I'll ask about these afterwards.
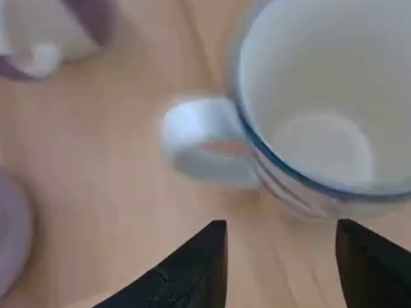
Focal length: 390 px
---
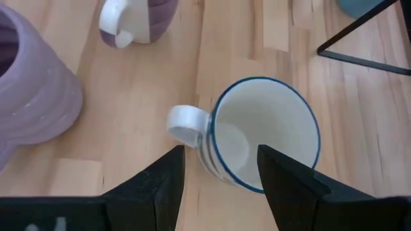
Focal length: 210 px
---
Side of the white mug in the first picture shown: right.
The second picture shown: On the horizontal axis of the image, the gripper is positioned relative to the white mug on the right.
